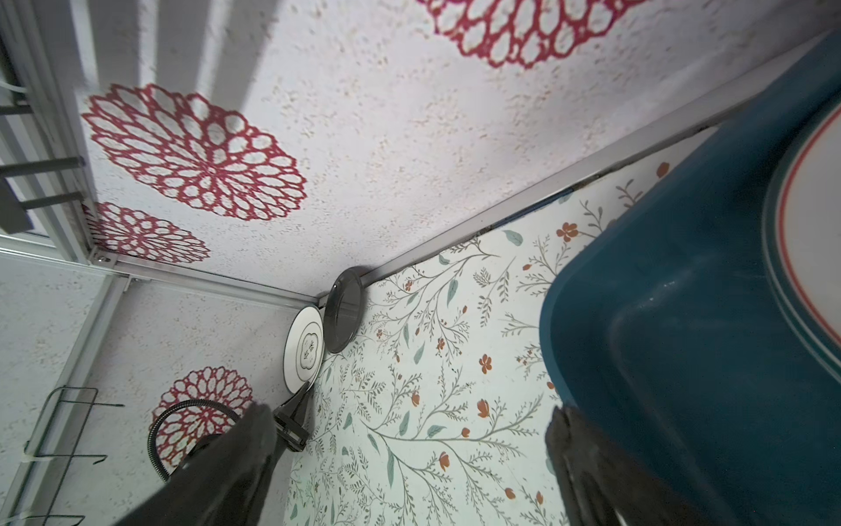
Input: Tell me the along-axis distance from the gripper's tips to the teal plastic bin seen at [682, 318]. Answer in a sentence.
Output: Moving straight along its axis, the tool tip reaches the level of the teal plastic bin seen at [682, 318] after 0.090 m.
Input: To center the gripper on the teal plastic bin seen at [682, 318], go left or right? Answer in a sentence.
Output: For alignment with the teal plastic bin seen at [682, 318], the direction of travel is right.
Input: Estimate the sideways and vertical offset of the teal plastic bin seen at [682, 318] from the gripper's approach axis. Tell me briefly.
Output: You'd move 0.175 m right and 0.032 m down.
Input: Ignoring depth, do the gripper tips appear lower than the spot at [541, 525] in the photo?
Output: No.
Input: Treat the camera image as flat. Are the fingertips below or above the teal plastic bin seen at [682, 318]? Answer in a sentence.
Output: In the camera image, the fingertips are below the teal plastic bin seen at [682, 318].
